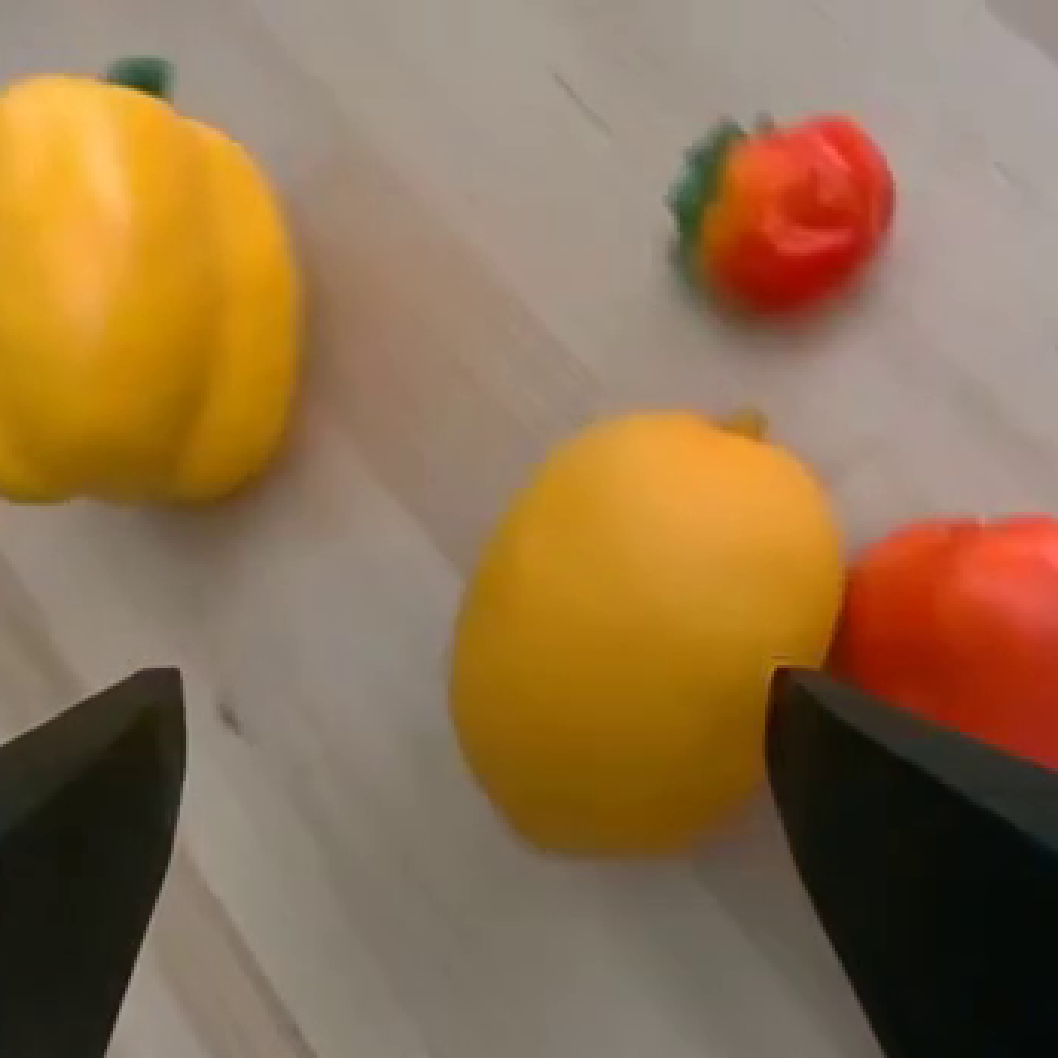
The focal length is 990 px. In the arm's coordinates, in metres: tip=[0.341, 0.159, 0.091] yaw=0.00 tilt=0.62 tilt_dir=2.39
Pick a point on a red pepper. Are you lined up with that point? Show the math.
Red pepper: pixel (992, 626)
Where the gripper would land if lowered vertically: (597, 689)
Gap right in the picture ≈ 0.051 m
Gap up in the picture ≈ 0.009 m
Picture right, in the arm's axes = (cos(yaw), sin(yaw)) = (cos(0.00), sin(0.00)) = (1.000, 0.000)
Picture up, in the arm's axes = (-sin(yaw), cos(yaw)) = (0.000, 1.000)
Move = gap right × picture right + gap up × picture up = 0.051 × (1.000, 0.000) + 0.009 × (0.000, 1.000) = (0.051, 0.009) m
Target = tip + move = (0.341, 0.159) + (0.051, 0.009) = (0.392, 0.168) m
Distance to move = √(0.051² + 0.009²) = 0.052 m
Lined up (within 0.02 m)? 0.052 ≥ 0.02, so no
